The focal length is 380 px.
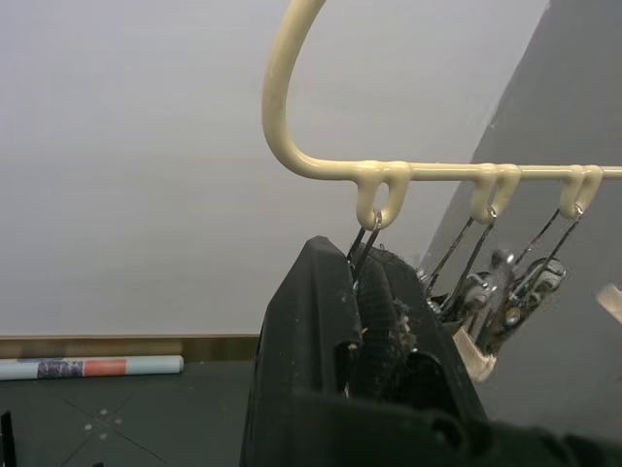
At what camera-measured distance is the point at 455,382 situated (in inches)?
2.36

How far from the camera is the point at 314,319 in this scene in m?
0.066

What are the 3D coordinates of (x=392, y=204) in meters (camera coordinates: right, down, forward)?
(0.024, -0.008, 0.114)

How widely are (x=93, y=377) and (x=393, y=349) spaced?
3.483 feet

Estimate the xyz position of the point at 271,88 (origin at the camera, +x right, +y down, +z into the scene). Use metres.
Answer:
(-0.009, -0.034, 0.089)

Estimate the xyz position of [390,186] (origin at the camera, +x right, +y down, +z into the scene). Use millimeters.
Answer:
(23, -14, 114)

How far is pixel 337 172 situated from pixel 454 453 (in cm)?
7.3

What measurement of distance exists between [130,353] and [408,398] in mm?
1004

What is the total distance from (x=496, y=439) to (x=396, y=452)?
0.54 inches

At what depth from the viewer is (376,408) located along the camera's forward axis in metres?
0.050

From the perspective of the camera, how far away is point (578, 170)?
156 millimetres

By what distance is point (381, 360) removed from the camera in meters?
0.065

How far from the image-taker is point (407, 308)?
0.071 m

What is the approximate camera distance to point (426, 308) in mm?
72

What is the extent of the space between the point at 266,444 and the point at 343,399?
0.58 inches

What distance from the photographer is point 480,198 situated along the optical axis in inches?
5.39

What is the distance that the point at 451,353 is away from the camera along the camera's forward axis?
0.212 ft
